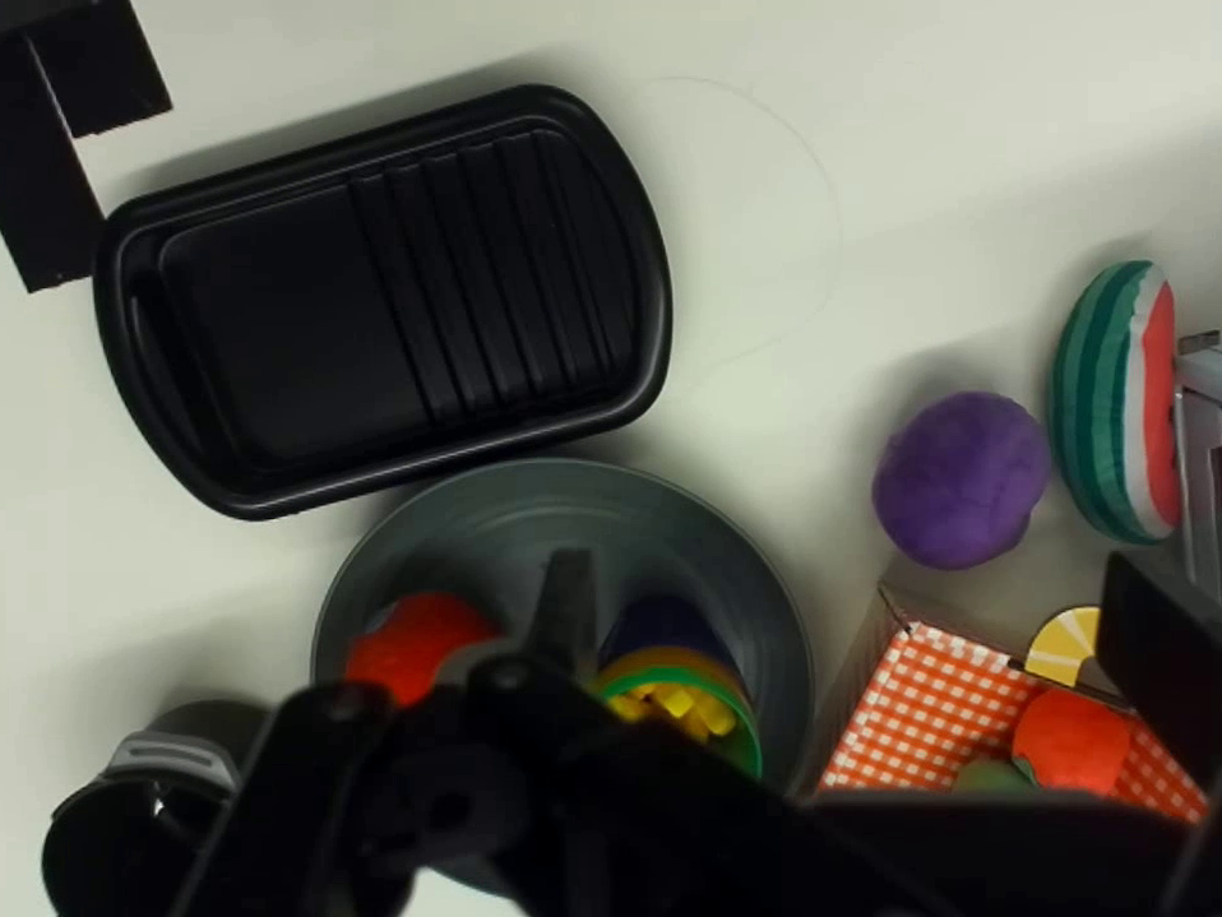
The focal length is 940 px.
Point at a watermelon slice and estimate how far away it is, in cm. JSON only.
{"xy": [1114, 403], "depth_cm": 40.8}
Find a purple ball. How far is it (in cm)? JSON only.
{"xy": [961, 480], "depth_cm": 40.6}
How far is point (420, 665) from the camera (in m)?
0.419
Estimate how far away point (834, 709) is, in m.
0.453
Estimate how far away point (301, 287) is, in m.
0.444
